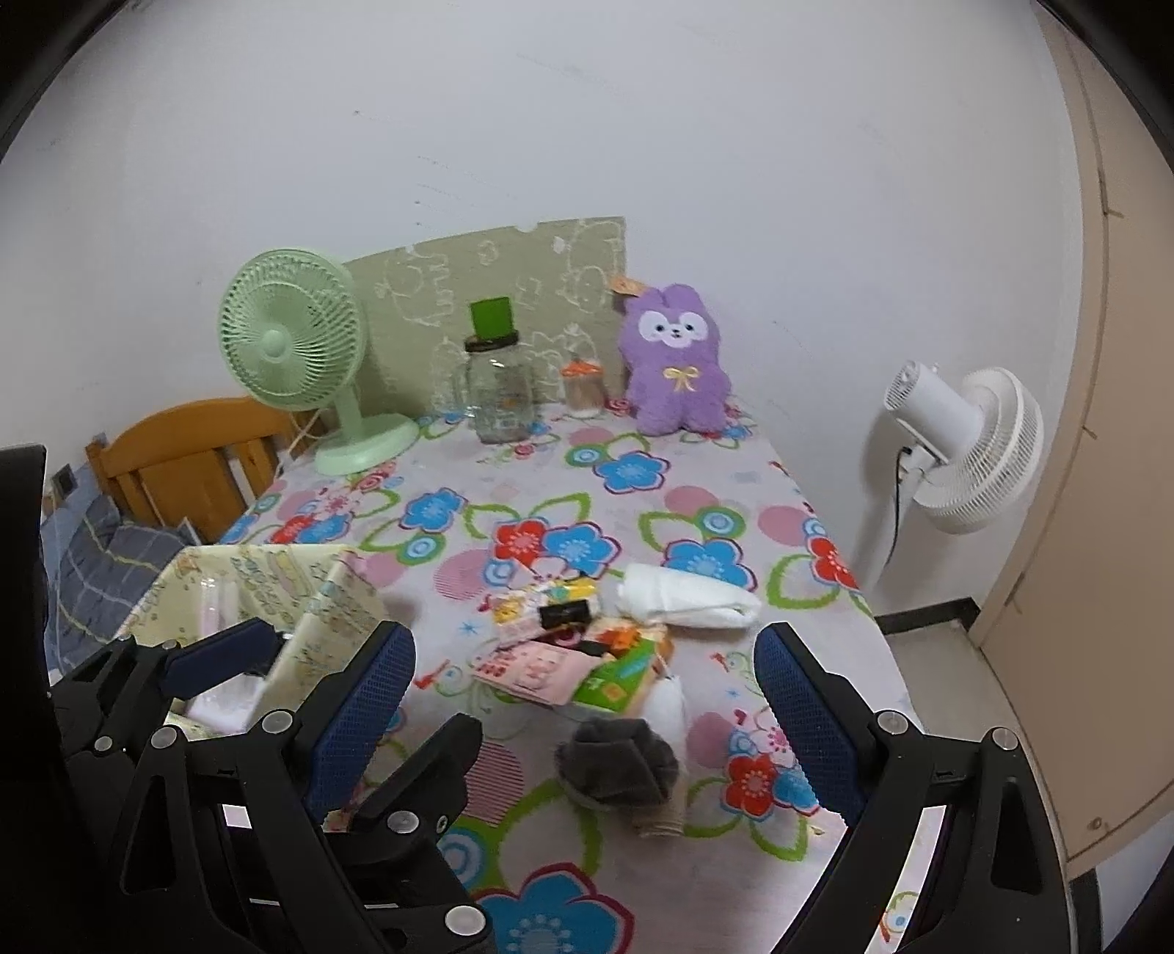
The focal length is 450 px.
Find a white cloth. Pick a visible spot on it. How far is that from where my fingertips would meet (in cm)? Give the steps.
Where the fingertips would meet: pixel (586, 627), depth: about 12.9 cm
White cloth: pixel (654, 594), depth: about 25.9 cm
Ahead = object depth - fingertip depth = 25.9 - 12.9 = 13.0 cm
Right of the fingertips: about 4.0 cm
Down from the fingertips: about 1.7 cm
Straight-line distance = sqrt(ahead^2 + right^2 + down^2) = sqrt(13.0^2 + 4.0^2 + 1.7^2) = 13.7 cm
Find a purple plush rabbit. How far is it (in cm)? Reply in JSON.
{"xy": [670, 336], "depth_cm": 54.4}
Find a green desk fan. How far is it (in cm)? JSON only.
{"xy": [291, 312], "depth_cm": 40.5}
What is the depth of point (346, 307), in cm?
43.5
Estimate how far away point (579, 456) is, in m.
0.534
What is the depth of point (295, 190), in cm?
48.8
